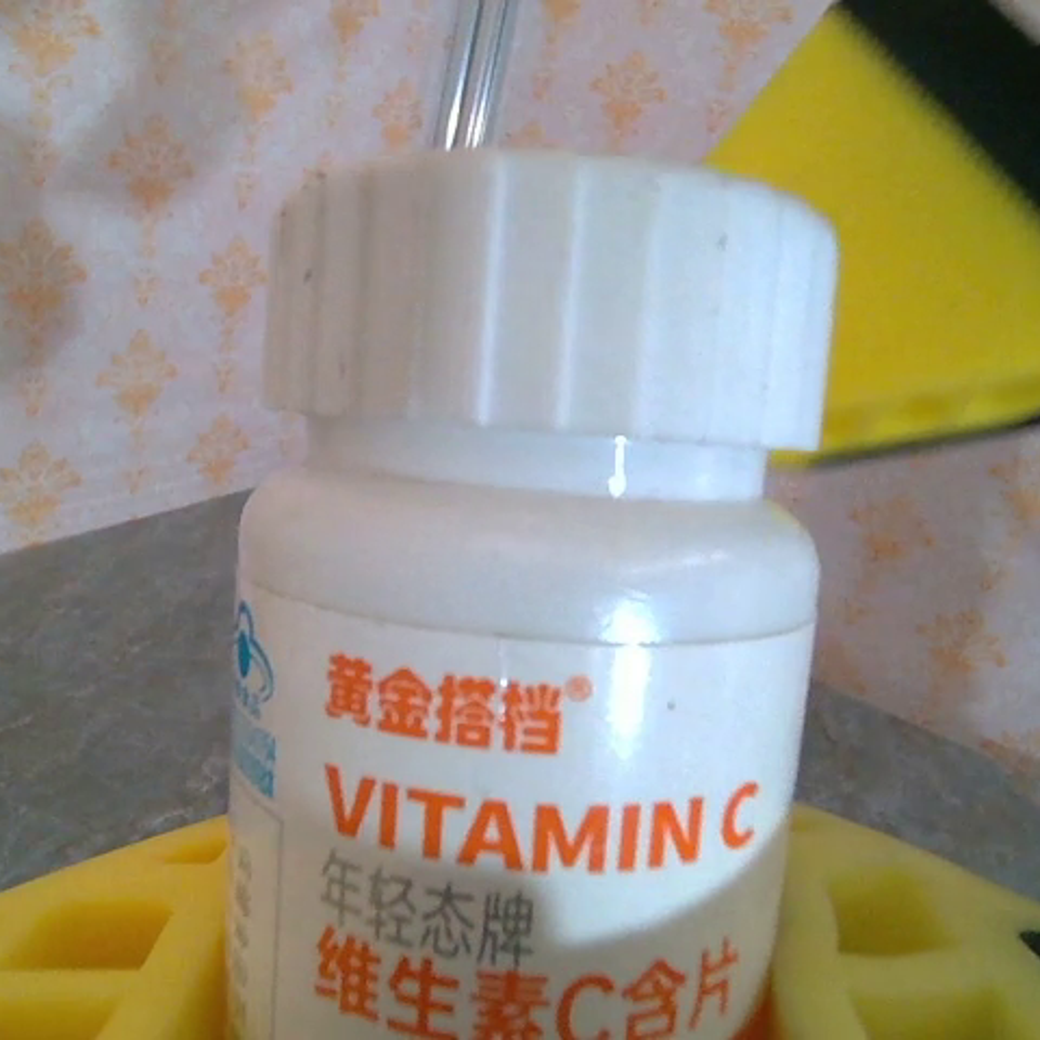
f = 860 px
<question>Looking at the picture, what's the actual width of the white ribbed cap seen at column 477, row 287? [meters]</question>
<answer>It measures about 0.015 m.</answer>
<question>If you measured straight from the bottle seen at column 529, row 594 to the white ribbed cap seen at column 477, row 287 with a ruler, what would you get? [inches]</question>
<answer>Straight line: 0.7 in.</answer>
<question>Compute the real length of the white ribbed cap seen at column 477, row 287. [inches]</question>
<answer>About 1.5 in, I think.</answer>
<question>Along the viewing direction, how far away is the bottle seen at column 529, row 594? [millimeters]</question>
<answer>Roughly 47 mm from the viewpoint.</answer>
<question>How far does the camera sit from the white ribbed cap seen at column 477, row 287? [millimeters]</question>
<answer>I'd say 46 mm.</answer>
